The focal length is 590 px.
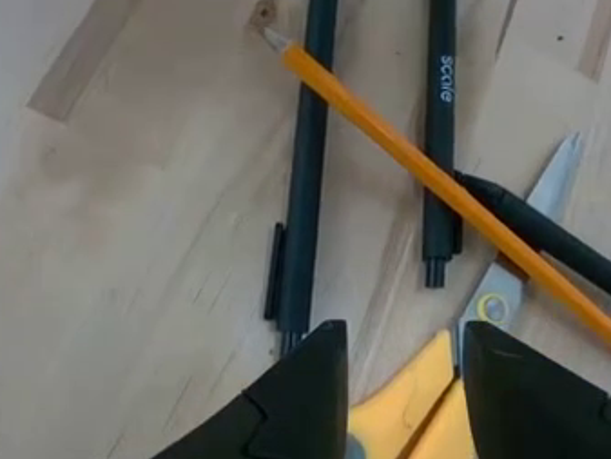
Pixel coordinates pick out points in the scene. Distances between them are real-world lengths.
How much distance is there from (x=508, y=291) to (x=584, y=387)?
0.401 ft

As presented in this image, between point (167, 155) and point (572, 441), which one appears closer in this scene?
point (572, 441)

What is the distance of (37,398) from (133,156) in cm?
7.3

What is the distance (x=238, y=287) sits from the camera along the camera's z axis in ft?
0.584

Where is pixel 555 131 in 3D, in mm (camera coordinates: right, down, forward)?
(95, -37, 217)

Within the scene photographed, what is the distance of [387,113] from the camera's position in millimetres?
204

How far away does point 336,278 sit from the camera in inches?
7.27

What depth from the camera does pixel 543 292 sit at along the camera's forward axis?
0.197 metres

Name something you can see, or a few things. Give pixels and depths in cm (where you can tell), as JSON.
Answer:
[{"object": "orange pencil", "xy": [459, 198], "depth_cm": 18.4}, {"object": "scissors", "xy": [495, 320]}]

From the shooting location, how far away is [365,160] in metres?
0.197

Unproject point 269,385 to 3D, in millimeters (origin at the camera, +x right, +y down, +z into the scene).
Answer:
(-5, 20, 77)

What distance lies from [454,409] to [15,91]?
161mm

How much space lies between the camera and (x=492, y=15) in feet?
0.738

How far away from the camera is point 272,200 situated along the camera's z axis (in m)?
0.187

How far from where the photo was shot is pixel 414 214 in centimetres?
19.6

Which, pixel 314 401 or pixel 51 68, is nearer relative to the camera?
pixel 314 401

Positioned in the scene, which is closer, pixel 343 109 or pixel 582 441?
pixel 582 441

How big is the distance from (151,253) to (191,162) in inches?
1.21
